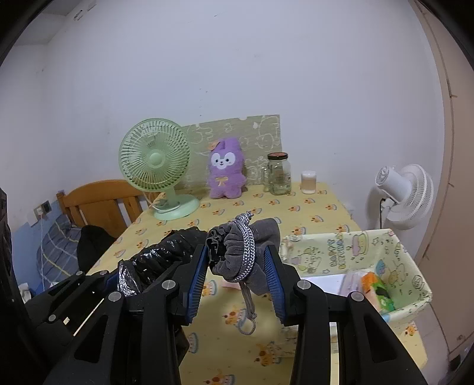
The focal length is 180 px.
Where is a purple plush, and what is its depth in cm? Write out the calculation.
Position in the image: (226, 181)
Opposite edges: (209, 167), (242, 167)
Span in the image = 242 - 209 = 33 px
Physical span ≈ 12.1 cm
Depth = focal length * physical span / span in the image = 180 * 12.1 / 33 = 66.0 cm
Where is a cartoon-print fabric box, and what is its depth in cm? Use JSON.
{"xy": [376, 250], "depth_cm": 23.5}
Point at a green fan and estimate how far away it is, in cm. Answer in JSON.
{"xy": [153, 152], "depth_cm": 44.1}
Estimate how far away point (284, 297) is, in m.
0.072
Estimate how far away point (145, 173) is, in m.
0.457
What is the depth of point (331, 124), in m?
0.605
